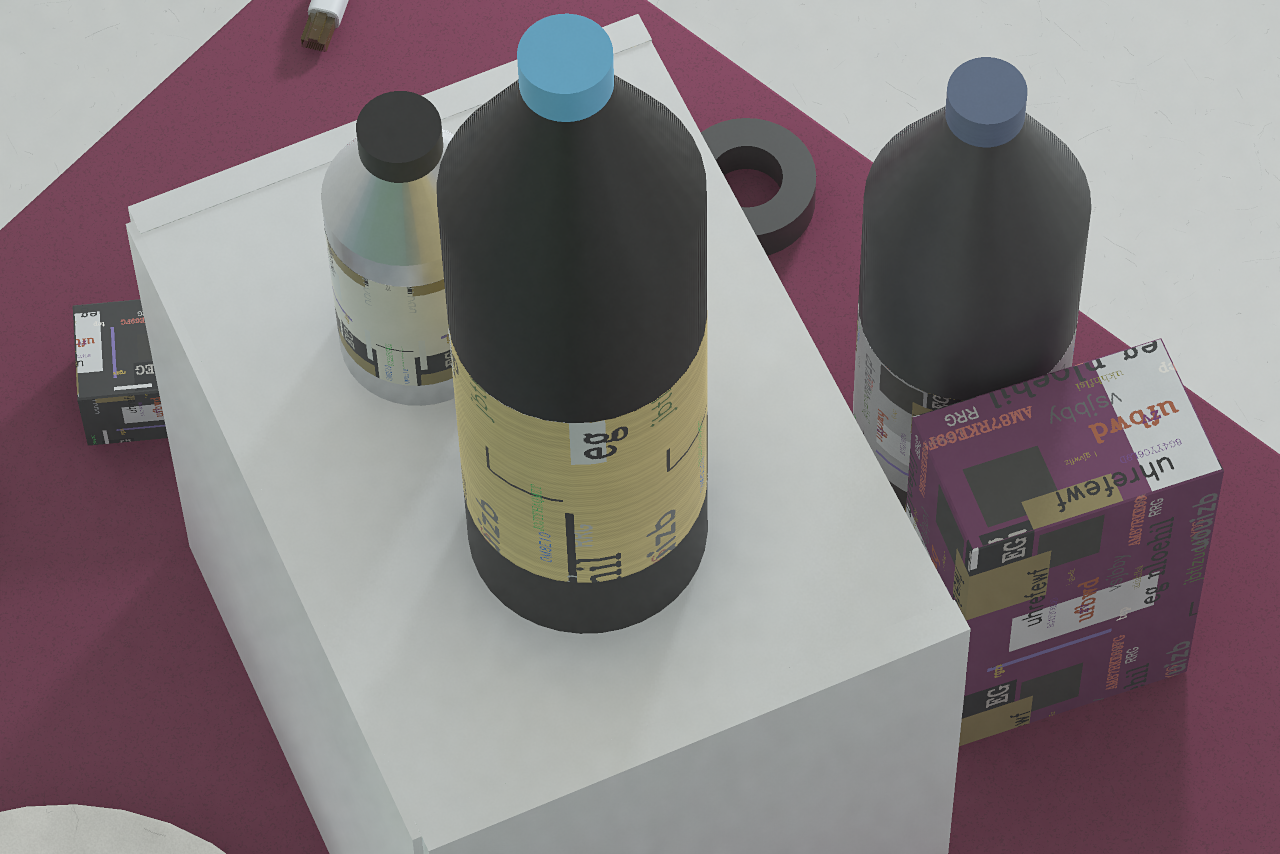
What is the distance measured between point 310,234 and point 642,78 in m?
0.144

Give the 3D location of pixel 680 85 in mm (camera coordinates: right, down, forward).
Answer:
(18, -153, 2205)

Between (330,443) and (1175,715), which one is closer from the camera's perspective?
(330,443)

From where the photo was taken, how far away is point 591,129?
154.1 centimetres

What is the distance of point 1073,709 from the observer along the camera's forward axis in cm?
205.0

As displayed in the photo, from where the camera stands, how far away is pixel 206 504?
196.7 cm

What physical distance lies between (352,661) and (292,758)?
25.4 cm

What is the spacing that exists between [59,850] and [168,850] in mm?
45

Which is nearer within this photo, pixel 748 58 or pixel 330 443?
pixel 330 443

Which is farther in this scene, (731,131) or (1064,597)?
(731,131)

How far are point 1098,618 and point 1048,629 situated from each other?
23 millimetres

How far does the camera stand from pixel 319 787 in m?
1.964

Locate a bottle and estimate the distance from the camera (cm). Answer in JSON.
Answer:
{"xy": [578, 336], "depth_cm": 159.3}

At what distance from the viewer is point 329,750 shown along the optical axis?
1881 millimetres

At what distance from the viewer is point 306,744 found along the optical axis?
6.396 ft

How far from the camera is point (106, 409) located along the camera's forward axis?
209.2 cm

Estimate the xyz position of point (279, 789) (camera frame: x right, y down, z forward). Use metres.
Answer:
(-0.149, 0.150, 2.037)

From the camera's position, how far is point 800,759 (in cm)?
180.8
